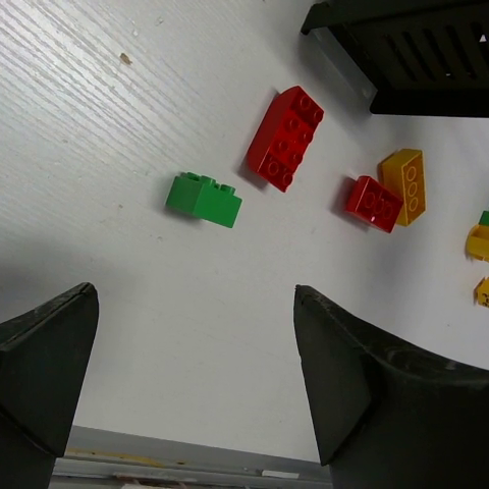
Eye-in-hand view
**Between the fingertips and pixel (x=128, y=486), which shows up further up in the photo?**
The fingertips

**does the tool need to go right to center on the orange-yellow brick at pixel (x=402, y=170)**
Yep

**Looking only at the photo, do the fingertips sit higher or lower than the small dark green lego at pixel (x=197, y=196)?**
Lower

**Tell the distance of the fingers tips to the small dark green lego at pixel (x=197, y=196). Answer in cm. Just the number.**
9.0

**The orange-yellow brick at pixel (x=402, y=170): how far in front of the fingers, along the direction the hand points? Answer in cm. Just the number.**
19.0

